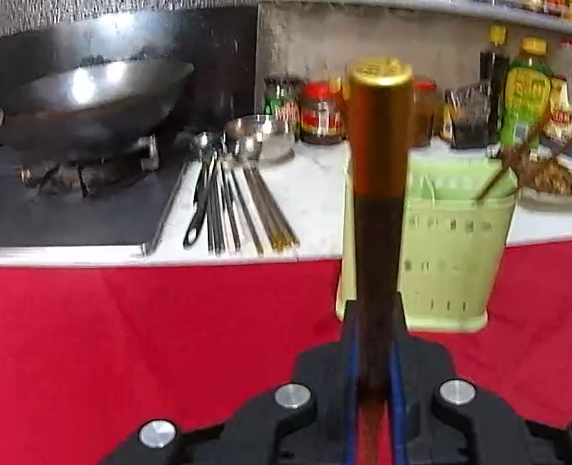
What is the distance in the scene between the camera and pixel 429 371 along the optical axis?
8.3 cm

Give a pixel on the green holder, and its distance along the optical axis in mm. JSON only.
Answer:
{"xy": [452, 242], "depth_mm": 319}

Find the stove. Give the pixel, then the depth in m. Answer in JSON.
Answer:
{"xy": [21, 207], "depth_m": 0.563}

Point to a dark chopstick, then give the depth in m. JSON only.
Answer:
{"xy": [377, 158], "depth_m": 0.050}

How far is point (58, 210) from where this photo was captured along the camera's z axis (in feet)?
1.80

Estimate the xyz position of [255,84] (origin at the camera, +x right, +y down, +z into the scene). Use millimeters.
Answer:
(-66, -283, 794)

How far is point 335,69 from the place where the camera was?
2.573ft

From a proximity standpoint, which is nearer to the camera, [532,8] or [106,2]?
[532,8]

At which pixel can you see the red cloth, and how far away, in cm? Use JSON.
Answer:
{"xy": [91, 367], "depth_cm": 32.9}

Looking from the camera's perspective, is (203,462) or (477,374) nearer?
(203,462)

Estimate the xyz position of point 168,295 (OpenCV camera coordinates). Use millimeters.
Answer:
(-118, 62, 412)

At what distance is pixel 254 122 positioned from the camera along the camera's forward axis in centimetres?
73.6

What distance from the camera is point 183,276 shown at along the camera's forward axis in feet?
1.43

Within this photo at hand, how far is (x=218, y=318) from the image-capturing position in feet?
1.26

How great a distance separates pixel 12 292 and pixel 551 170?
800 mm

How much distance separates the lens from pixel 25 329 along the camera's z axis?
0.36 m

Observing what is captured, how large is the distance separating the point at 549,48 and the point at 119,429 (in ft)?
3.21

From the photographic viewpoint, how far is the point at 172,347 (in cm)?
35.3

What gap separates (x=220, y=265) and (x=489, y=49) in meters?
0.69

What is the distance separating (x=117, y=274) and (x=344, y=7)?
0.61 metres

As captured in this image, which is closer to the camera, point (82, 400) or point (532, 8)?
point (82, 400)
